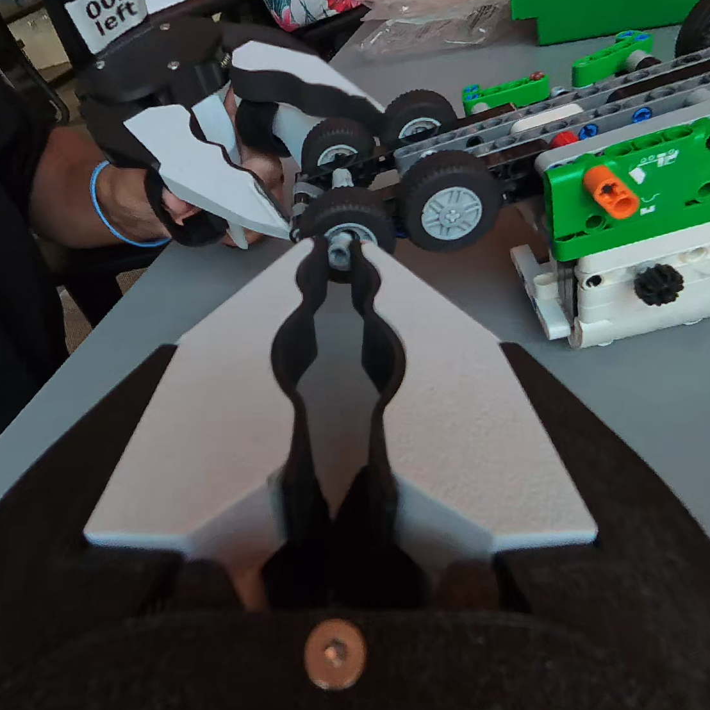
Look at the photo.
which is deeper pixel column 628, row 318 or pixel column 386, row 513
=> pixel column 628, row 318
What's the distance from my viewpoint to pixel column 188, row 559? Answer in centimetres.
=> around 6.5 centimetres
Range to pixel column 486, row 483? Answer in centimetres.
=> around 7.3 centimetres
